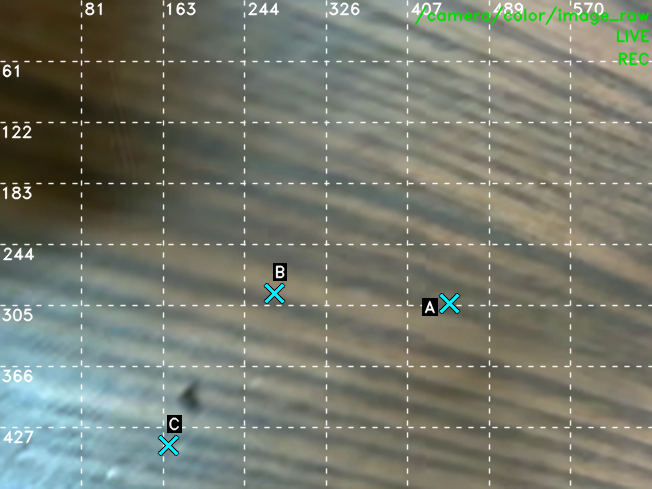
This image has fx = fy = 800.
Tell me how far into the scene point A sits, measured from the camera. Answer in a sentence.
Relative to the camera, point A sits at a depth of 10.0 cm.

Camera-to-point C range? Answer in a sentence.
The camera sees point C at a depth of 9.6 cm.

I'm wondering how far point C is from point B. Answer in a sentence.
The distance from point B to point C is 2.4 cm.

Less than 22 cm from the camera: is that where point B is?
Yep

